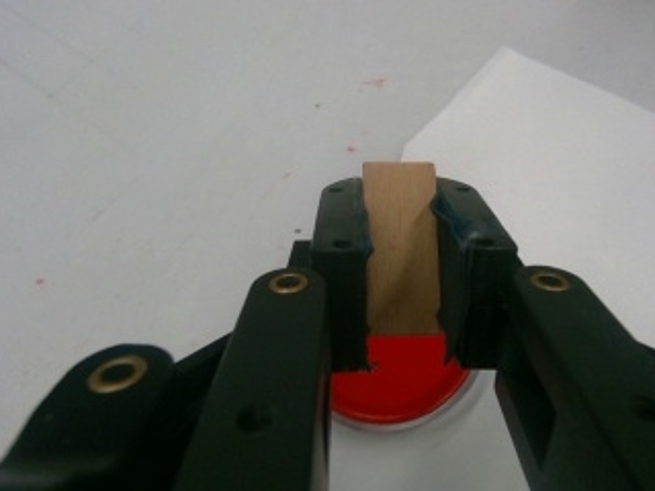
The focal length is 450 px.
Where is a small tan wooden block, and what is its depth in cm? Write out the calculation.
Location: (398, 181)
Endpoints: (398, 165), (405, 335)
Apparent span = sqrt((405 - 398)^2 + (335 - 165)^2) = 170 px
Real span: about 3.8 cm
Depth = focal length * real span / apparent span = 450 * 3.8 / 170 = 10.1 cm
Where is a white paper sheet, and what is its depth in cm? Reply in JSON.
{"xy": [633, 203], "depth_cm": 19.8}
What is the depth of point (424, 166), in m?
0.10
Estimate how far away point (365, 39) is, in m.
0.25
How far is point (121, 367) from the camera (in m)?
0.06
